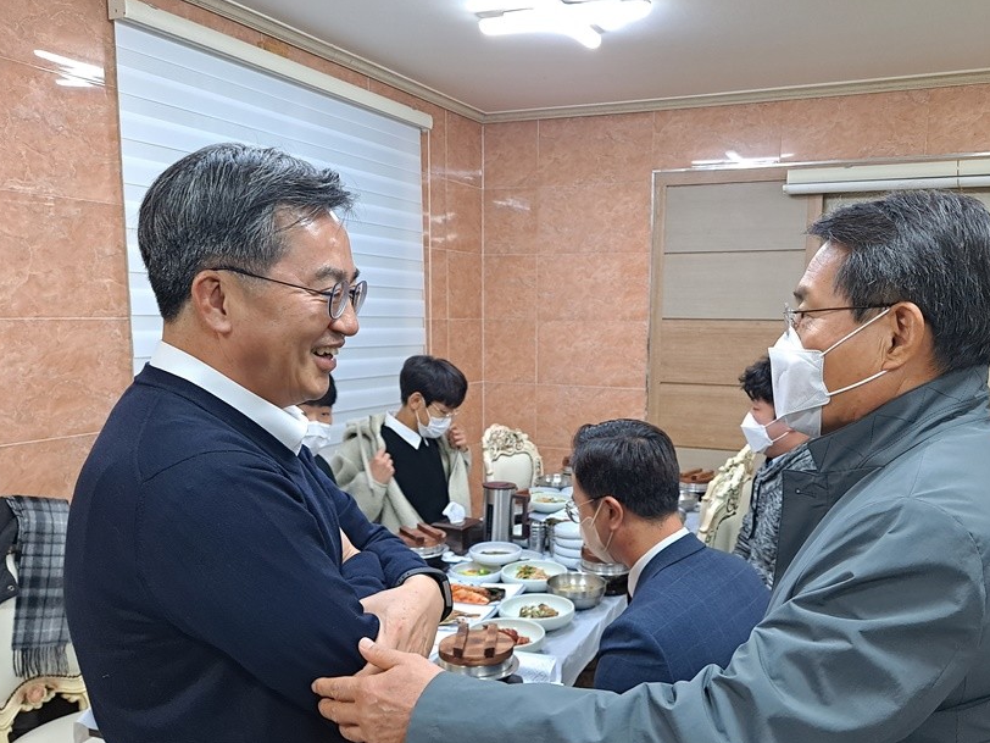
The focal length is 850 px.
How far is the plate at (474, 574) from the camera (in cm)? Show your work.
Edges: (448, 570), (499, 575)
True span parallel to the image plane ~ 14.3 cm
Span in pixels = sqrt((499 - 448)**2 + (575 - 570)**2) = 51 px
Depth = focal length * true span / span in pixels = 850 * 14.3 / 51 = 238.3 cm
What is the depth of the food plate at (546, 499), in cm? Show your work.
Edges: (530, 494), (569, 499)
True span parallel to the image plane ~ 14.6 cm
Span in pixels = sqrt((569 - 530)**2 + (499 - 494)**2) = 39 px
Depth = focal length * true span / span in pixels = 850 * 14.6 / 39 = 318.2 cm
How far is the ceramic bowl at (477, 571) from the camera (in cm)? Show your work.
Edges: (447, 570), (499, 576)
True span parallel to the image plane ~ 14.7 cm
Span in pixels = sqrt((499 - 447)**2 + (576 - 570)**2) = 52 px
Depth = focal length * true span / span in pixels = 850 * 14.7 / 52 = 240.3 cm
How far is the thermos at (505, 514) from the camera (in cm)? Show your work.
Edges: (505, 481), (505, 541)
True span parallel to the image plane ~ 18.8 cm
Span in pixels = 541 - 481 = 60 px
Depth = focal length * true span / span in pixels = 850 * 18.8 / 60 = 266.3 cm
